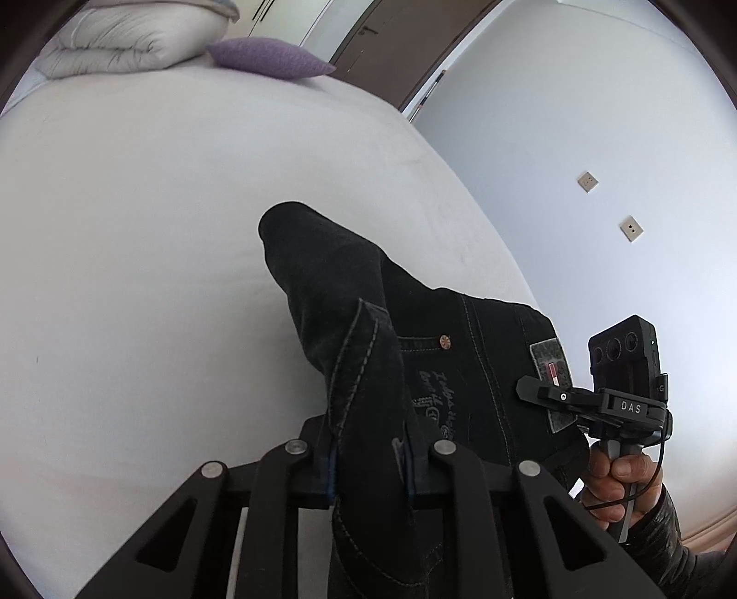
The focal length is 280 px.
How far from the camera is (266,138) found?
36.7 cm

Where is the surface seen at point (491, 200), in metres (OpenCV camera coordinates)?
(0.779, -0.764, 1.619)

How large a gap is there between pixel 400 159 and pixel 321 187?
33.0 cm

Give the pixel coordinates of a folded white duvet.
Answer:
(129, 46)

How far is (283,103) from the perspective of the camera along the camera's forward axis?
1.645 feet

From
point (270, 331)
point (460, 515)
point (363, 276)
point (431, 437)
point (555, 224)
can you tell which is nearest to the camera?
point (460, 515)

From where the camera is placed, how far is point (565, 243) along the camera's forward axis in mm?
1261

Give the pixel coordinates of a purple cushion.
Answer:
(272, 57)

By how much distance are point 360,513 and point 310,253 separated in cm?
11.1

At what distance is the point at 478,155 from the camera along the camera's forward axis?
167.6 centimetres

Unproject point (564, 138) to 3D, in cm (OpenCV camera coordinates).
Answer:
(116.1, -108.4, 115.8)

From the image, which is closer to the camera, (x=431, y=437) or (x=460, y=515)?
(x=460, y=515)

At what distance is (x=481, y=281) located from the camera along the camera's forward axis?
41.1 cm

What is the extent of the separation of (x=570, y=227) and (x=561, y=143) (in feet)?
1.838

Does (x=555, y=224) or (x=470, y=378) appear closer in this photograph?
(x=470, y=378)

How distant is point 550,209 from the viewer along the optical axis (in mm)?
1309

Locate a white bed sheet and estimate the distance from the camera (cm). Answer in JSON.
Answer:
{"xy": [137, 230], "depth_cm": 17.8}

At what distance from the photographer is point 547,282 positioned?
1.357 m

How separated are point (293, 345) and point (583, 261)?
61.83 inches

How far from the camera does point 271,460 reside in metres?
0.071
